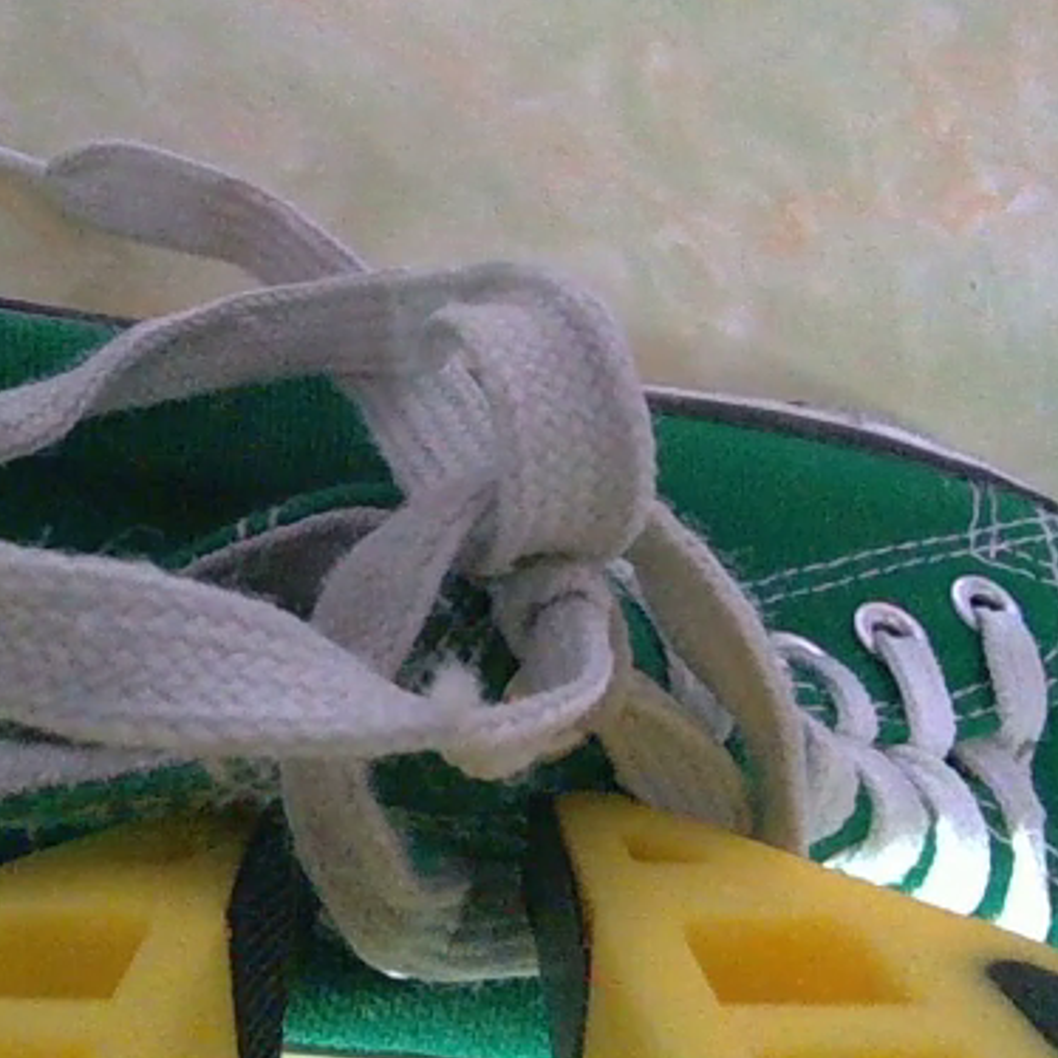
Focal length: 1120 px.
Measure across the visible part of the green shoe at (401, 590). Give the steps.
True size ~ 6.8 cm
Edges: (399, 1053), (403, 272)
Size in the image = sqrt((403 - 399)**2 + (1053 - 272)**2) = 781 px
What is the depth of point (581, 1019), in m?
0.07
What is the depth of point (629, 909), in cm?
6.9
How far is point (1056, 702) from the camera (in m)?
0.14
